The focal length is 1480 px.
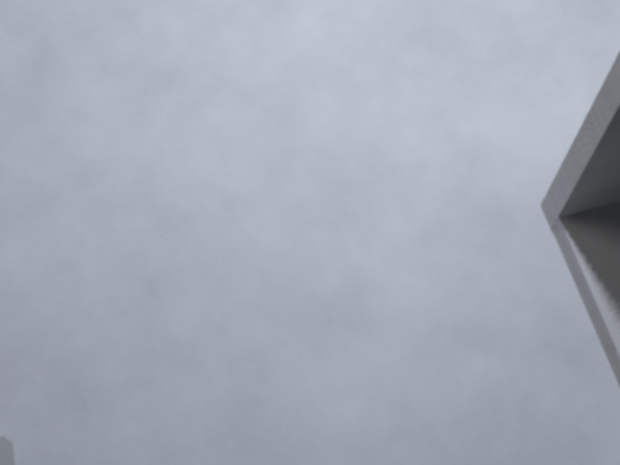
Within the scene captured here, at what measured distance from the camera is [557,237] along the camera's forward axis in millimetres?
685

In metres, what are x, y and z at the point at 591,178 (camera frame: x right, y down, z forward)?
(0.122, -0.024, 0.648)

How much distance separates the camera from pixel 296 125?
0.701m

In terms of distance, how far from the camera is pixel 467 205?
0.691m

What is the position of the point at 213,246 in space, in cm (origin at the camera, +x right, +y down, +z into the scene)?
(-4.4, 0.6, 67.0)

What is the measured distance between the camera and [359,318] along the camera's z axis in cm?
66.1

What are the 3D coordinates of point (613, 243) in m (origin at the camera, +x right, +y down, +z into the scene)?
(0.137, 0.005, 0.674)

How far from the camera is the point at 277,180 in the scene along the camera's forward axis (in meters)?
0.687

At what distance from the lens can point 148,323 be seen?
65.0cm

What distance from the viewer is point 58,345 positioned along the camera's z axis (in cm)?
64.2

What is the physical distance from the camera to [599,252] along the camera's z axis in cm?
67.2

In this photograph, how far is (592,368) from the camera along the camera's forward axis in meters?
0.661
